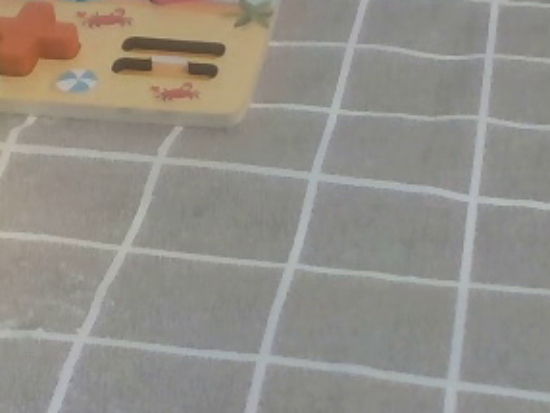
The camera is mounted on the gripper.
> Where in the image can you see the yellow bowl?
not found
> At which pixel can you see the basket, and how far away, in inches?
not visible
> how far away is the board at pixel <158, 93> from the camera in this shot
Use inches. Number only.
15.8
